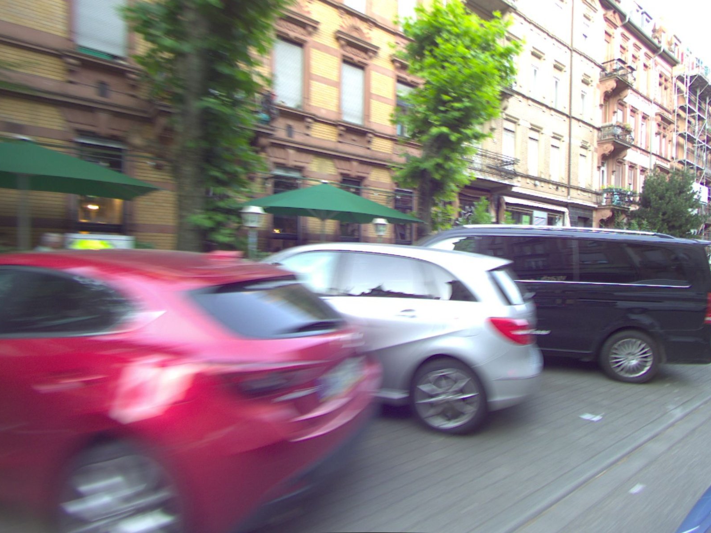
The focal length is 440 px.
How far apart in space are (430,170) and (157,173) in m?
6.76

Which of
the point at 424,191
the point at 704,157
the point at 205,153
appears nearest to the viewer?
the point at 205,153

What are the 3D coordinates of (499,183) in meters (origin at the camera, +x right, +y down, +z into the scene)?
(5.99, -3.33, 18.06)

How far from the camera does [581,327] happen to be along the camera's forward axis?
5.50 meters

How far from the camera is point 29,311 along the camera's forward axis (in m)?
2.38

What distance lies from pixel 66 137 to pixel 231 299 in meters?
9.59

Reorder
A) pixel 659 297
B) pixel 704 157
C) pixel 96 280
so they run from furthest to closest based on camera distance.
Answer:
pixel 704 157
pixel 659 297
pixel 96 280

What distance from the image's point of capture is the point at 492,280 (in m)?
3.75

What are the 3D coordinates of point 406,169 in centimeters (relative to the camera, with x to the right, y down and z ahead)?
(133, -243, 1136)

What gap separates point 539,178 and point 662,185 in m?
8.77

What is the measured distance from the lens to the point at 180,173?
27.8 feet

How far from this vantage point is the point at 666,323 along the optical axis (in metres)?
5.29

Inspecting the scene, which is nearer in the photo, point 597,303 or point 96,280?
point 96,280

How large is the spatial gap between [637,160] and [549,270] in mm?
28915

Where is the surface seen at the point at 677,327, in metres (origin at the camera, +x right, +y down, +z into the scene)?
(3.96, 0.72, 5.26)

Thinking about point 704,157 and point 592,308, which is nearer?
point 592,308

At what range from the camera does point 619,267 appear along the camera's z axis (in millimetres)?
5410

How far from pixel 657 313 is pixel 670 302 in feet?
0.65

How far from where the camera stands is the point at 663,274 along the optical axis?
5304 millimetres

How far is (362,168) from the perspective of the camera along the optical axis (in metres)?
14.7

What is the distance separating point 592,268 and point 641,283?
90 centimetres

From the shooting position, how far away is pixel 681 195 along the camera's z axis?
2388cm

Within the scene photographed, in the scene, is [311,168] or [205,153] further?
[311,168]
